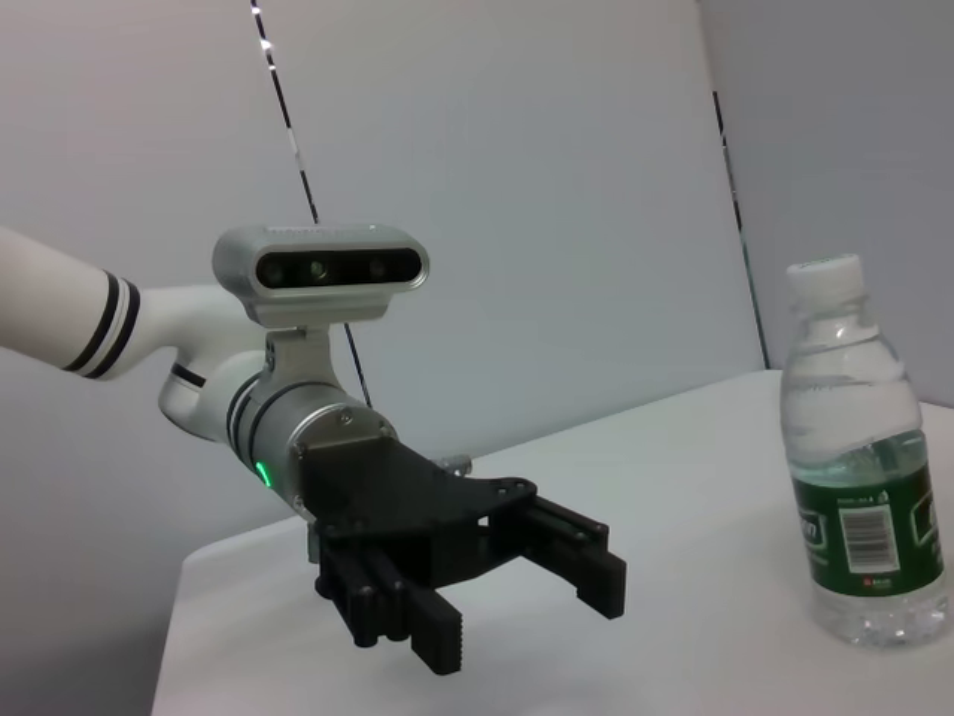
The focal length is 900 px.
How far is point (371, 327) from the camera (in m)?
0.843
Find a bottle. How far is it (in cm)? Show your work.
Pixel: (865, 476)
Endpoints: (821, 261), (893, 647)
Span in pixels = sqrt((893 - 821)^2 + (647 - 261)^2) = 393 px
True span: about 17.9 cm
Distance = focal length * true span / span in pixels = 900 * 17.9 / 393 = 41.0 cm
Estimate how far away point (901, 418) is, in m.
0.397
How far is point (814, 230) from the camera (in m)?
0.795
